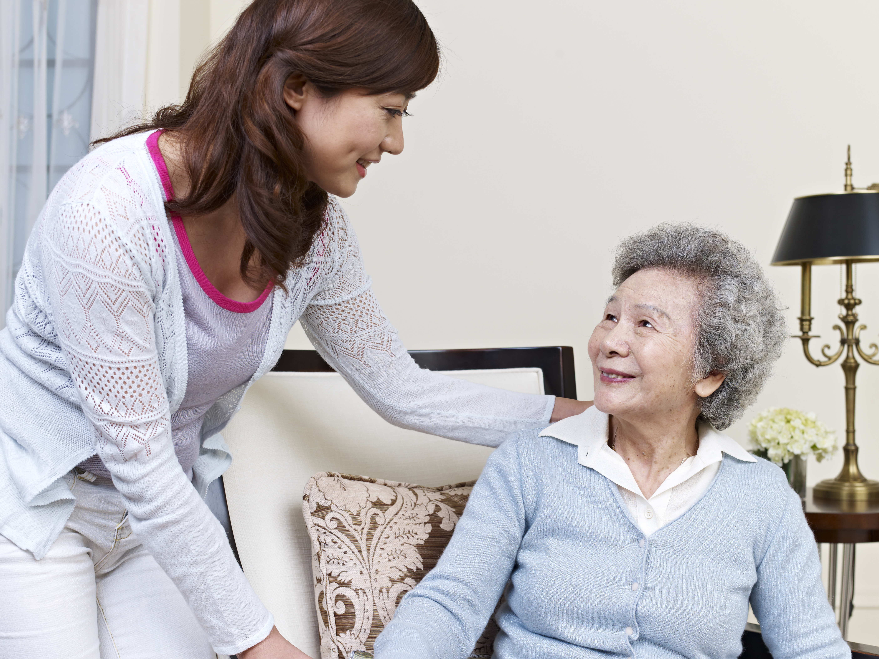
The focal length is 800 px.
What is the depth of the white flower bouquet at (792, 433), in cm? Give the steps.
Edges: (749, 437), (835, 437)
Physical size: about 21.7 cm
Size in pixels = 835 - 749 = 86 px
Distance from the camera = focal length * physical size / size in pixels = 800 * 21.7 / 86 = 201.9 cm
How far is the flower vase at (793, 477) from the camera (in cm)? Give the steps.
Edges: (788, 461), (805, 498)
Physical size: about 10.4 cm
Size in pixels = sqrt((805 - 788)^2 + (498 - 461)^2) = 41 px
Distance from the camera = focal length * physical size / size in pixels = 800 * 10.4 / 41 = 202.9 cm
